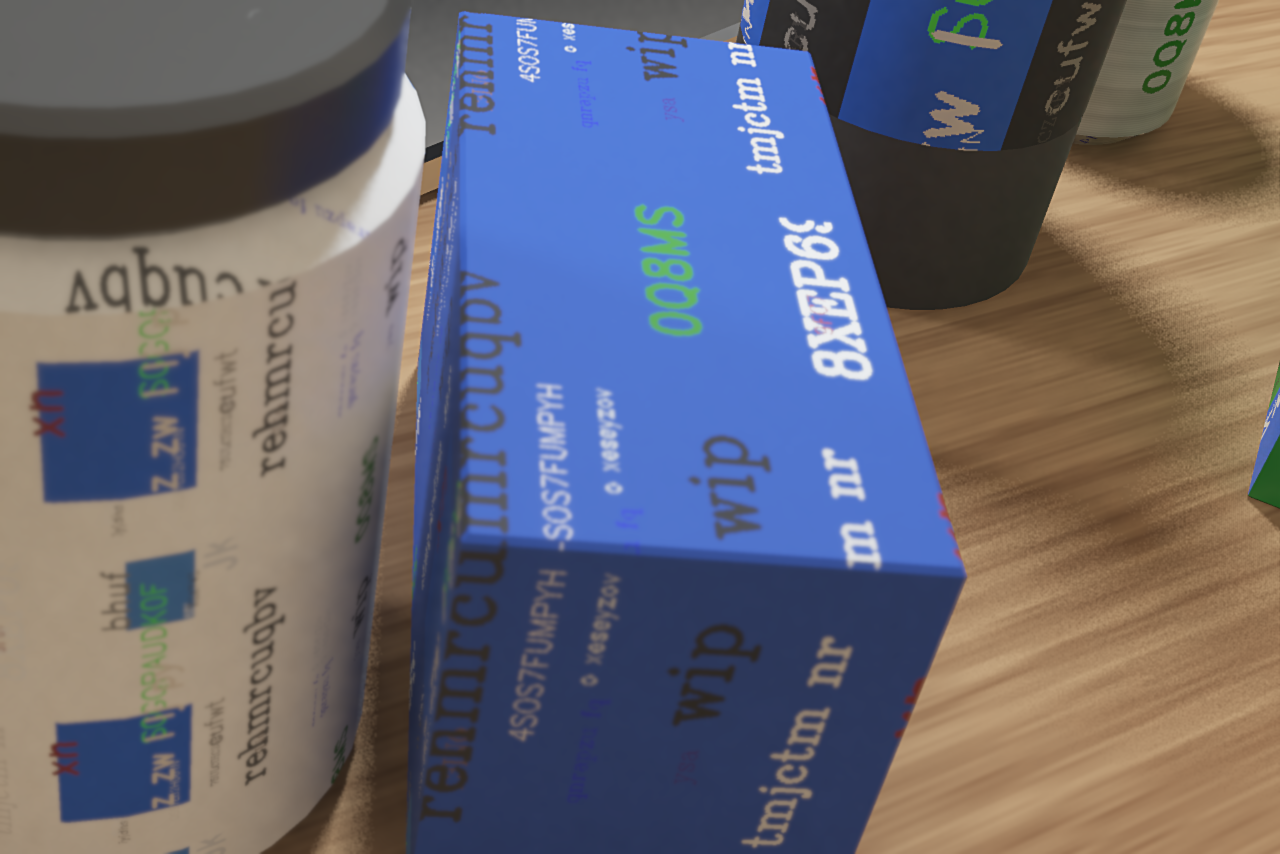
**Question:** i need the depth for the box at <658, 463>
a: 218 mm
b: 370 mm
**Answer:** a

**Question:** distance the box at <658, 463> and the point at <22, 810>
a: 264 mm
b: 89 mm
c: 128 mm
d: 184 mm
**Answer:** b

**Question:** Compute the norm of the vector from the point at <817, 751> to the point at <1109, 74>.
a: 485 mm
b: 256 mm
c: 919 mm
**Answer:** b

**Question:** need distance the point at <687, 419> to the point at <689, 585>
a: 24 mm
b: 36 mm
c: 53 mm
d: 79 mm
**Answer:** a

**Question:** whats closer to the camera the point at <1109, 74> or the point at <687, 419>
a: the point at <1109, 74>
b: the point at <687, 419>
**Answer:** b

**Question:** Estimate the distance between the camera and the point at <516, 789>.
a: 232 mm
b: 430 mm
**Answer:** a

